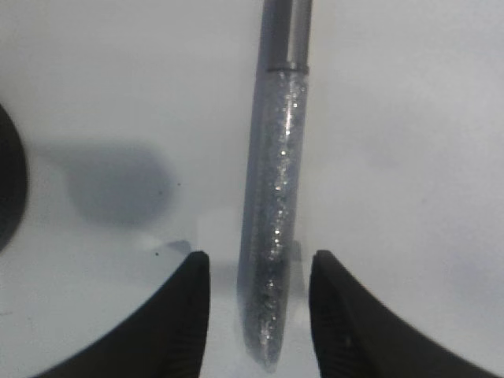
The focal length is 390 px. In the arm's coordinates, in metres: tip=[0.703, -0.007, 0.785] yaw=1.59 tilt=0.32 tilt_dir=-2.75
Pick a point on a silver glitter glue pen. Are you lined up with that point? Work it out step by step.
Silver glitter glue pen: at (276, 205)
Where the gripper would land: (262, 267)
Offset right in the picture ≈ 0.003 m
Offset up in the picture ≈ 0.021 m
Picture right, in the arm's axes = (cos(yaw), sin(yaw)) = (cos(1.59), sin(1.59)) = (-0.019, 1.000)
Picture up, in the arm's axes = (-sin(yaw), cos(yaw)) = (-1.000, -0.019)
Move = offset right · picture right + offset up · picture up = 0.003 · (-0.019, 1.000) + 0.021 · (-1.000, -0.019) = (-0.021, 0.003) m
Goal = tip + move = (0.703, -0.007) + (-0.021, 0.003) = (0.682, -0.004) m
Distance to move = √((-0.021)² + 0.003²) = 0.021 m
Lined up (within 0.02 m)? 0.021 ≥ 0.02, so no
